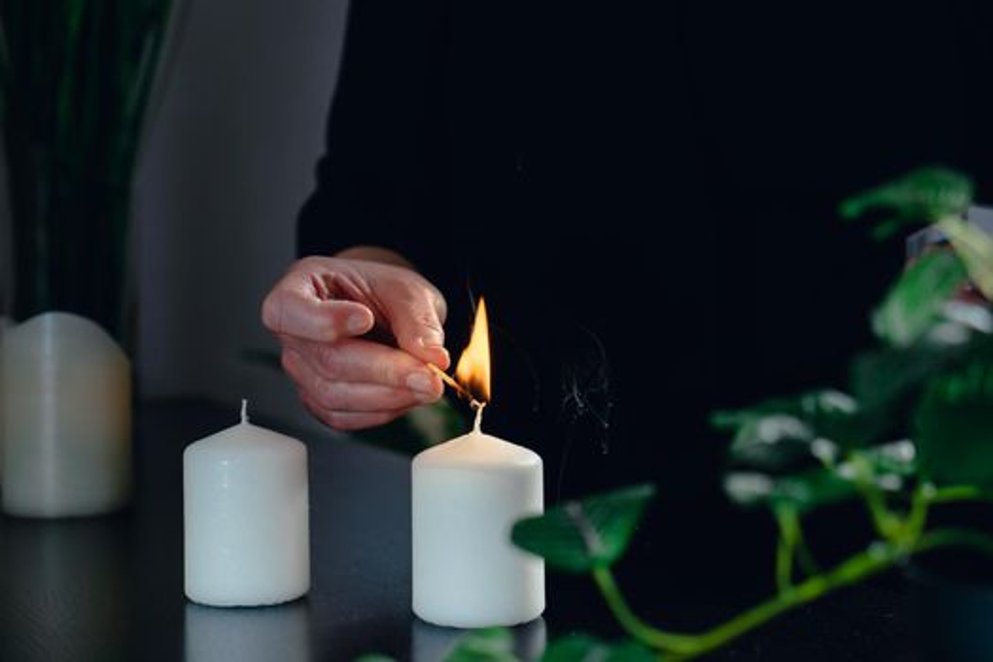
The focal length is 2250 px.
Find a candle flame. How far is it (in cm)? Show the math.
Pixel: (477, 358)
Edge pixels: (475, 398), (481, 297)
Apparent size = sqrt((481 - 475)**2 + (398 - 297)**2) = 101 px
Physical size ~ 5.4 cm
Depth = focal length * physical size / apparent size = 2250 * 5.4 / 101 = 120.3 cm
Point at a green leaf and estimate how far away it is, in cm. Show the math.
Pixel: (791, 428)
Edge pixels: (732, 439), (863, 417)
Apparent size = sqrt((863 - 732)**2 + (439 - 417)**2) = 133 px
Physical size ~ 4.8 cm
Depth = focal length * physical size / apparent size = 2250 * 4.8 / 133 = 81.2 cm
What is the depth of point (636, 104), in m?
1.607
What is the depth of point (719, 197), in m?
1.585
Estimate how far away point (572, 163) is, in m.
1.630
